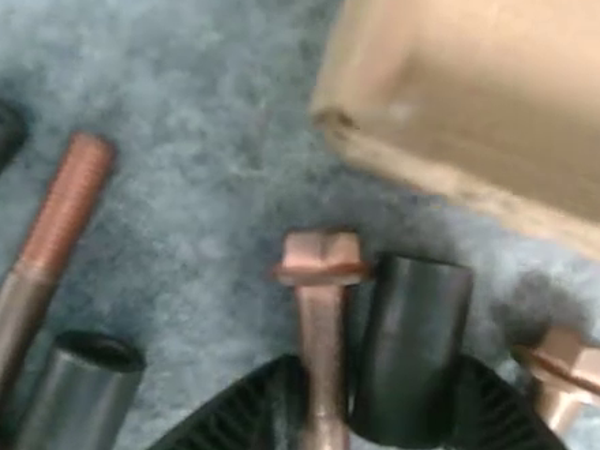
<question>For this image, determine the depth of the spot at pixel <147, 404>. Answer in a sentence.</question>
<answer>It's roughly 12.7 centimeters from the lens.</answer>
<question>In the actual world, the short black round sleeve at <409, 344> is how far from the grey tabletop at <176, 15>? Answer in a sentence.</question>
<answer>I'd say 7.8 centimeters.</answer>
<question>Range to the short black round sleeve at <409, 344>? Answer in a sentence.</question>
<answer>That's 10.8 centimeters.</answer>
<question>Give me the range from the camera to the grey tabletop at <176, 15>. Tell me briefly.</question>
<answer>Roughly 12.7 centimeters.</answer>
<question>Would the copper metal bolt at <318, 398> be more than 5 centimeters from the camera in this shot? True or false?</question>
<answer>true</answer>
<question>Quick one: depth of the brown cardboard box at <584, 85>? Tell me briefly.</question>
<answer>11.4 centimeters, roughly.</answer>
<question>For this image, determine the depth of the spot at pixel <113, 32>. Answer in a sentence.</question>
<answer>Its depth is about 12.8 centimeters.</answer>
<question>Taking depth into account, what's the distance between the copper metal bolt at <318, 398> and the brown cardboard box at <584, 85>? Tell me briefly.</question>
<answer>~7.8 centimeters</answer>
